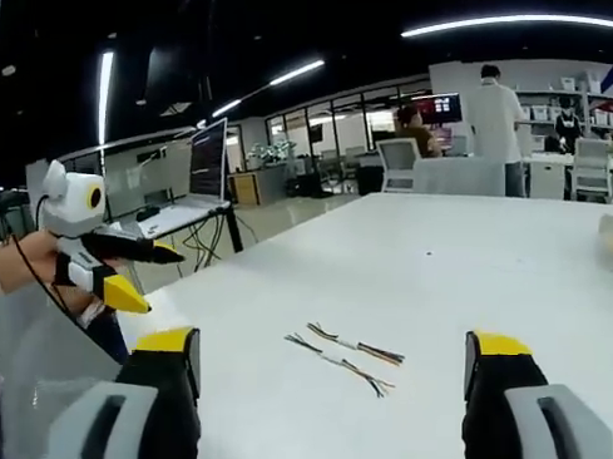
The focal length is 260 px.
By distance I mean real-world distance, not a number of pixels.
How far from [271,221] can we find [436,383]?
148.59 inches

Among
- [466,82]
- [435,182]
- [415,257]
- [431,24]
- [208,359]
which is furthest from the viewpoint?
[466,82]

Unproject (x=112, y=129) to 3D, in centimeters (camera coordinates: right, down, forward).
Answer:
(-414.7, -199.8, 414.9)

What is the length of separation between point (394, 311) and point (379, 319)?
3.0cm

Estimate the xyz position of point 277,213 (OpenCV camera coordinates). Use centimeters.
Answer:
(-46.9, -25.3, 427.4)

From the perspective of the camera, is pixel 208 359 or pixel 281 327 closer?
pixel 208 359

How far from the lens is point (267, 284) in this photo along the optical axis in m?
0.56

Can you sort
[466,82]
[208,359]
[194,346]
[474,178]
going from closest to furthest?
[194,346]
[208,359]
[474,178]
[466,82]

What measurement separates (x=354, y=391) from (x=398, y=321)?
0.14m

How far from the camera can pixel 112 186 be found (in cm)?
465.5

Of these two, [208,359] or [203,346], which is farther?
[203,346]

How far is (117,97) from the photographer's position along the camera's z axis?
3122 millimetres

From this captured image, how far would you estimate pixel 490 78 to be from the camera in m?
1.75

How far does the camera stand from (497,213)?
700 millimetres

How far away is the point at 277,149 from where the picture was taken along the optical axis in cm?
557.2

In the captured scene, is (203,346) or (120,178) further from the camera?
(120,178)

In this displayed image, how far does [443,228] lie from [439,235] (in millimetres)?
52

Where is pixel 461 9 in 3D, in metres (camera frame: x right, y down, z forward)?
(2.262, -3.287, 2.370)

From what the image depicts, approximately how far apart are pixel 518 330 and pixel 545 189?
2.68m

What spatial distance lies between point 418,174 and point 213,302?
1.05m

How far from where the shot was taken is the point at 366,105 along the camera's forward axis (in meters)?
5.33

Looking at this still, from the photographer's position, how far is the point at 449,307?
0.36 m

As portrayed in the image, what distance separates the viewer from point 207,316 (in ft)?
1.52
